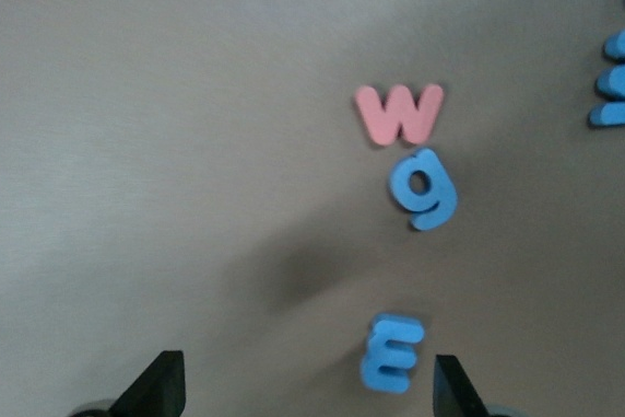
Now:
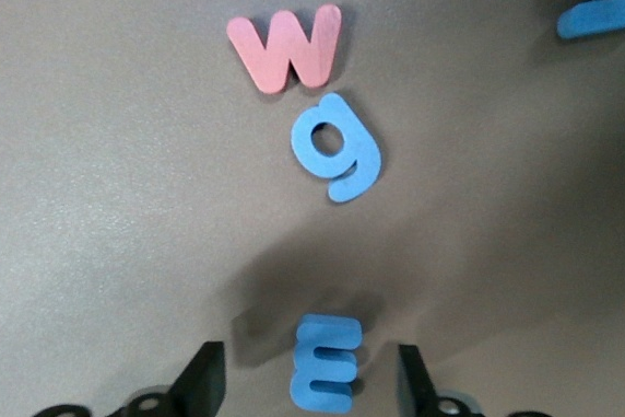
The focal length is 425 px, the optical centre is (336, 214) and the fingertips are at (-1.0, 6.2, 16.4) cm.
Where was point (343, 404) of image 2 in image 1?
[402, 385]
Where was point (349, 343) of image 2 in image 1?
[412, 338]
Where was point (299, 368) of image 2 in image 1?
[372, 355]
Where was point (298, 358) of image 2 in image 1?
[373, 347]
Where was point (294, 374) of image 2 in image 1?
[367, 360]
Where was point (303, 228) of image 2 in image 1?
[388, 246]
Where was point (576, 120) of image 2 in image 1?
[595, 185]
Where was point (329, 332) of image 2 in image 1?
[399, 329]
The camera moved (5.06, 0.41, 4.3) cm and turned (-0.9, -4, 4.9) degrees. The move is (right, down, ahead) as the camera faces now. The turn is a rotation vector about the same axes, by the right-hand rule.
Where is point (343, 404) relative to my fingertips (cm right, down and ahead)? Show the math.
In image 1: (402, 385)
Lens distortion: small
Corrected for the turn = (402, 385) rotated by (0.9, 4, -4.9) degrees = (447, 372)
Parallax in x = 447 - 343 = 104 px
Pixels from centre = 447 - 336 = 111 px
Depth = (focal length · move right - pixels from centre · move ahead) / parallax = (425 · 5.06 - 111 · 4.3) / 104 = (2150.5 - 477.3) / 104 = 1673.2 / 104 = 16.1 cm
Right of the camera = (x - centre x) · depth / focal length = (343 - 336) · 16.1 / 425 = 0.3 cm
Down from the camera = (y - centre y) · depth / focal length = (404 - 214) · 16.1 / 425 = 7.2 cm
Offset = (right, down, depth) - fingertips = (0.3, 7.2, 16.1) - (-1.0, 6.2, 16.4) = (1.3, 1.0, -0.3) cm
Between the fingers? yes
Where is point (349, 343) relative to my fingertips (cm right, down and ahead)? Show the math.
In image 1: (412, 338)
Lens distortion: small
Corrected for the turn = (412, 338) rotated by (0.9, 4, -4.9) degrees = (453, 324)
Parallax in x = 453 - 349 = 104 px
Pixels from centre = 453 - 336 = 117 px
Depth = (focal length · move right - pixels from centre · move ahead) / parallax = (425 · 5.06 - 117 · 4.3) / 104 = (2150.5 - 503.1) / 104 = 1647.4 / 104 = 15.8 cm
Right of the camera = (x - centre x) · depth / focal length = (349 - 336) · 15.8 / 425 = 0.5 cm
Down from the camera = (y - centre y) · depth / focal length = (343 - 214) · 15.8 / 425 = 4.8 cm
Offset = (right, down, depth) - fingertips = (0.5, 4.8, 15.8) - (-1.0, 6.2, 16.4) = (1.5, -1.4, -0.6) cm
Between the fingers? maybe
